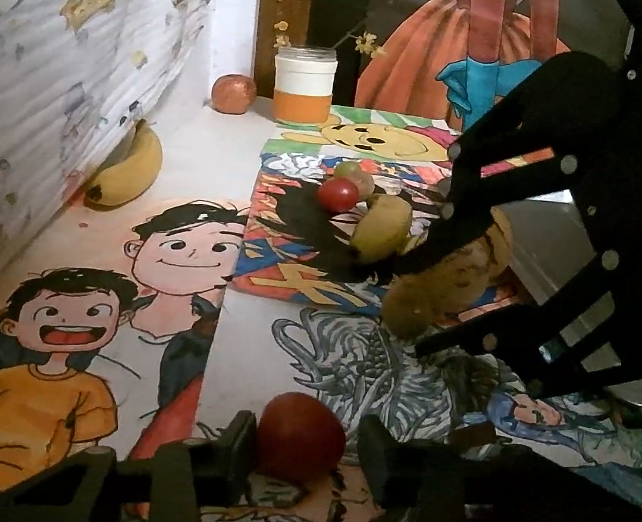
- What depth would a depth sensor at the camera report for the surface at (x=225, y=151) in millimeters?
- 456mm
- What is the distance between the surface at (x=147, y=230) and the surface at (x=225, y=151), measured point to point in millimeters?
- 187mm
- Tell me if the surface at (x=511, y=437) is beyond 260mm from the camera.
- No
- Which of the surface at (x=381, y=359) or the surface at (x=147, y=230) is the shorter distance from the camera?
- The surface at (x=381, y=359)
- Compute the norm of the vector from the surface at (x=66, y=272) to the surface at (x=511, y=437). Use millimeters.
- 256mm
